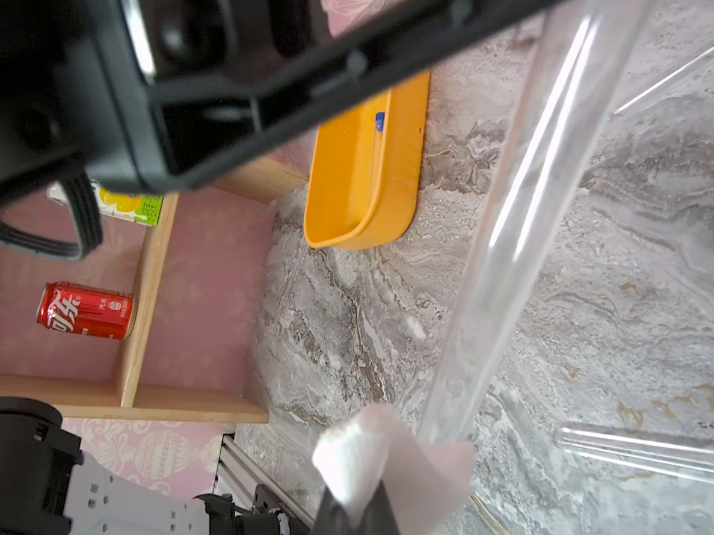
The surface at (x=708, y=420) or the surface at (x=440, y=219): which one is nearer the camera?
The surface at (x=708, y=420)
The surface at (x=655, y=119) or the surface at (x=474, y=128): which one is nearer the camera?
The surface at (x=655, y=119)
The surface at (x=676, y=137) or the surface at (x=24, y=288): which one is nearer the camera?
The surface at (x=676, y=137)
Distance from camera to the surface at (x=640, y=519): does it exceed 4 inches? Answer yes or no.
Yes
